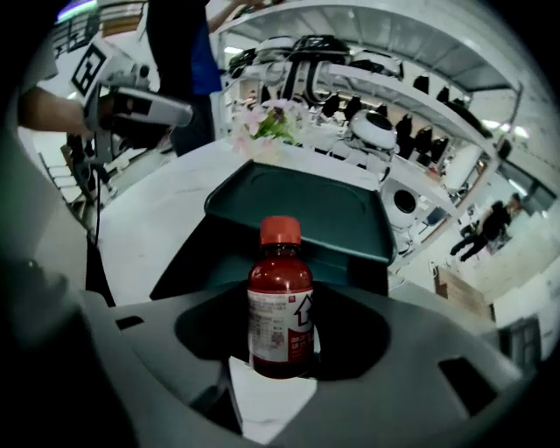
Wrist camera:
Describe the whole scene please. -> A wrist or gripper camera looks over a white table with a dark green tray, pink and white flowers, and a red-capped bottle up close at the gripper. Behind it are metal shelves holding black and white equipment, in a bright indoor workspace. A person stands near the table on the left, and another in dark clothes is farther back on the right.
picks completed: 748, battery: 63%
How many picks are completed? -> 748 picks are completed.
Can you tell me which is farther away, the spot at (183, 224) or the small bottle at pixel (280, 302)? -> the spot at (183, 224)
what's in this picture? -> A small dark red bottle with a red cap sits between the gripper's jaws, in front of a dark green tray on a white table.
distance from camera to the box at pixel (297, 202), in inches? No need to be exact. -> ~7 in
